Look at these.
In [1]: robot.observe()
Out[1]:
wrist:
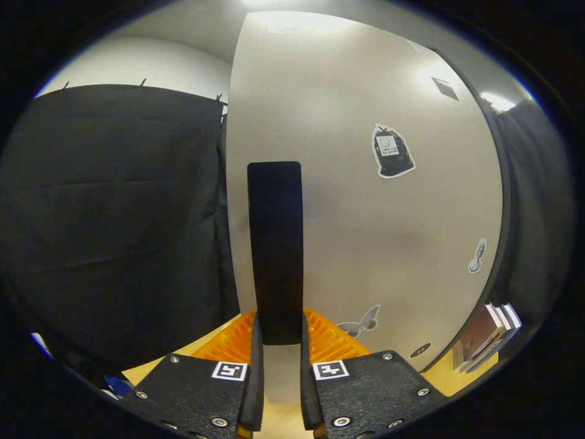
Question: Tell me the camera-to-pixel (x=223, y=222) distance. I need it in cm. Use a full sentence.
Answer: The z-distance from the camera to pixel (x=223, y=222) is 117.8 centimetres.

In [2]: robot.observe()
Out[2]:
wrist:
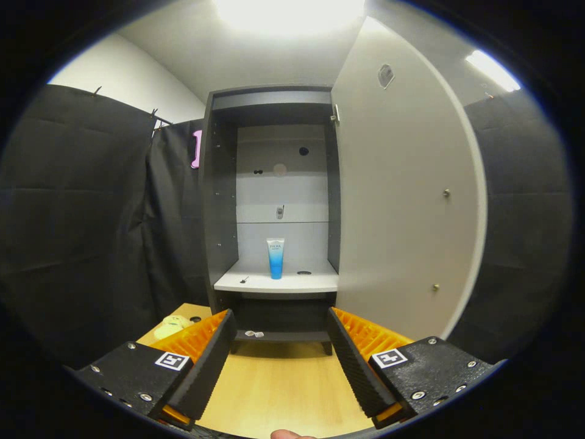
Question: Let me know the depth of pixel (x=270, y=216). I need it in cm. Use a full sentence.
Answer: From where the picture was taken, pixel (x=270, y=216) is about 73.4 centimetres away.

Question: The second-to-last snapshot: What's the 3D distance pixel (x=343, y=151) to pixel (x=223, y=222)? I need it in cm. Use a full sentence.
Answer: The segment joining pixel (x=343, y=151) and pixel (x=223, y=222) has a length of 113.8 centimetres.

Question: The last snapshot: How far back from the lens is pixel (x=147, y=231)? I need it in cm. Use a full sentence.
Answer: In camera coordinates, pixel (x=147, y=231) has a depth of 91.8 centimetres.

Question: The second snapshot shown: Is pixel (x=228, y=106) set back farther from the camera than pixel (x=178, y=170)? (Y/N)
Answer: N.

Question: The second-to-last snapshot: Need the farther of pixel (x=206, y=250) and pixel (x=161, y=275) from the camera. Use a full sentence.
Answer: Of the two, pixel (x=206, y=250) and pixel (x=161, y=275), the farther is pixel (x=206, y=250).

